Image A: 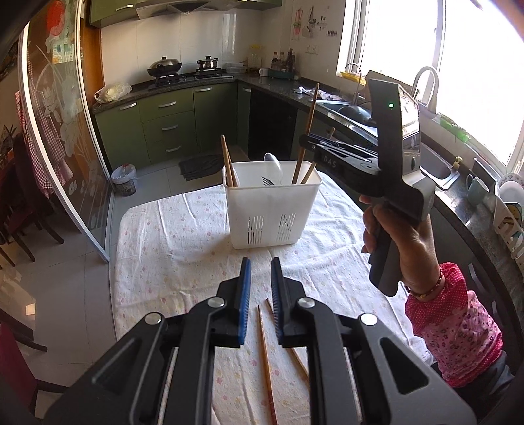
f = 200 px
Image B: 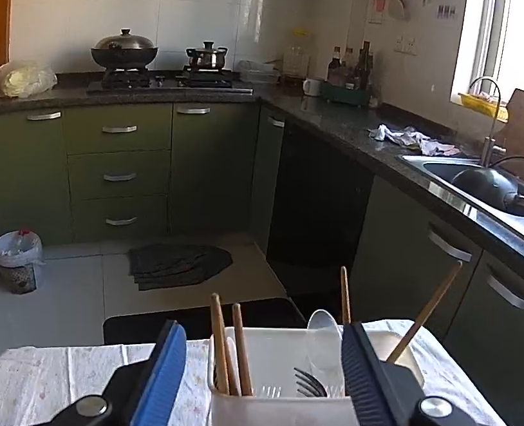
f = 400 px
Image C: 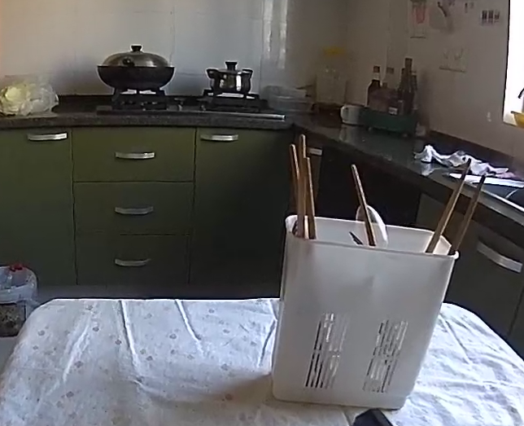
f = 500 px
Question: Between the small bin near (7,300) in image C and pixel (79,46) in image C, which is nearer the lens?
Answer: The small bin near (7,300) in image C

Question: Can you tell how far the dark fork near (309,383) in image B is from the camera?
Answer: Around 0.8 feet

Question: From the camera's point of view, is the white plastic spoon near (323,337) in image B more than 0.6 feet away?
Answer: Yes

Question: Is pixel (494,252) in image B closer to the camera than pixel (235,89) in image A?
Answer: Yes

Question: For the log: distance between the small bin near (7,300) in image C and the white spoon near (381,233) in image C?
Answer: Around 5.3 feet

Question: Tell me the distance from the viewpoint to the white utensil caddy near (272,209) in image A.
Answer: Around 1.0 feet

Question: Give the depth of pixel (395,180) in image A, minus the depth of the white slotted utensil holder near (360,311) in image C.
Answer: -0.9 feet

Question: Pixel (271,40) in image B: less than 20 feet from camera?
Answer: Yes

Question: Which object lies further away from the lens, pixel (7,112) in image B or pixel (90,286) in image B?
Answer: Pixel (90,286) in image B

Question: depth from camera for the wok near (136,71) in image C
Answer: Around 6.4 feet

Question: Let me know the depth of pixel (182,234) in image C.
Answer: Around 6.7 feet

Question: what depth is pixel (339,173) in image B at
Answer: Around 4.0 feet

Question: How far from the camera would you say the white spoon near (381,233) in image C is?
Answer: Around 1.5 feet

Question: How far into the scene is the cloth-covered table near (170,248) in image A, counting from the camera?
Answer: Around 1.2 feet

